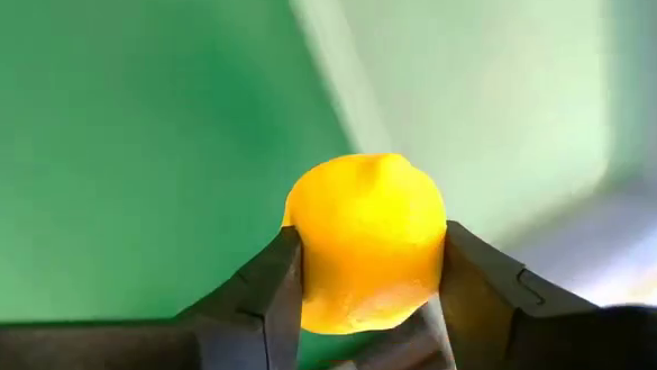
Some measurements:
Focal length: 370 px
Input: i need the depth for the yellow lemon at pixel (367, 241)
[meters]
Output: About 0.089 meters
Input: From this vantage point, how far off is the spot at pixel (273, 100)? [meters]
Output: About 0.183 meters
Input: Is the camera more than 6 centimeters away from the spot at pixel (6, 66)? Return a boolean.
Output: True
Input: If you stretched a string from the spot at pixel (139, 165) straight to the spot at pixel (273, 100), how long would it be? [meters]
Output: About 0.074 meters
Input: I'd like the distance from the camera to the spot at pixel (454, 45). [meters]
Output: About 0.198 meters
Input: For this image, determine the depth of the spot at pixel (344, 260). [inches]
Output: About 3.5 inches
